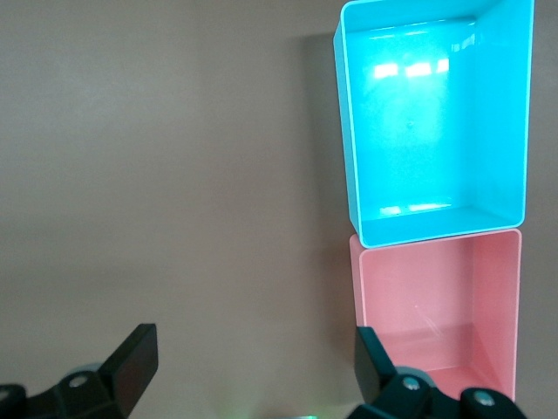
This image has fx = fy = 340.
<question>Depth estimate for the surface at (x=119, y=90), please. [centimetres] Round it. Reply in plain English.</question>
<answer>Around 50 centimeters.</answer>
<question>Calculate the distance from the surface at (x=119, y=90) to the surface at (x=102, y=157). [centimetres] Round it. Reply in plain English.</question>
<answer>I get 11 centimeters.</answer>
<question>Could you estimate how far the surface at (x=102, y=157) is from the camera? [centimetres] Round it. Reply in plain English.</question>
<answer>It's 53 centimeters away.</answer>
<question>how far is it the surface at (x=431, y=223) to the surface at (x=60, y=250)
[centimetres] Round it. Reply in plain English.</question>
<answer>They're about 60 centimeters apart.</answer>
